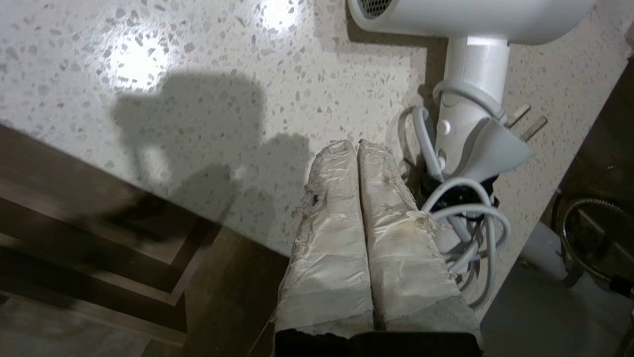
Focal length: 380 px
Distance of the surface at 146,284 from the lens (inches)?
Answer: Roughly 25.0 inches.
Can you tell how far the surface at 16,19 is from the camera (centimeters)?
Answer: It's roughly 13.8 centimeters from the lens.
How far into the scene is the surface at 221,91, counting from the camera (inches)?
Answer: It's about 6.9 inches away.
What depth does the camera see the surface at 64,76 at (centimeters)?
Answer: It's about 14.6 centimeters away.
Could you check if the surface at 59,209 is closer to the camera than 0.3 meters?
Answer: no
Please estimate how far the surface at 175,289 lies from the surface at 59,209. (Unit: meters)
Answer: That's roughly 0.237 meters.
